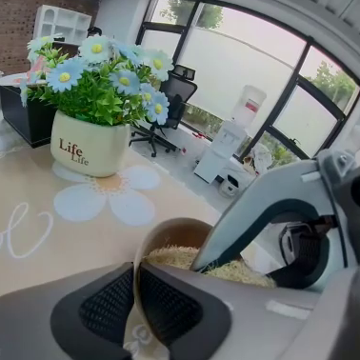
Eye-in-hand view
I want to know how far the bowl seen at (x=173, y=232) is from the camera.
139 mm.
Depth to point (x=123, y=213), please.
166 mm.
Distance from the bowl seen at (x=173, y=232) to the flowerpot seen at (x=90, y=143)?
148 mm.
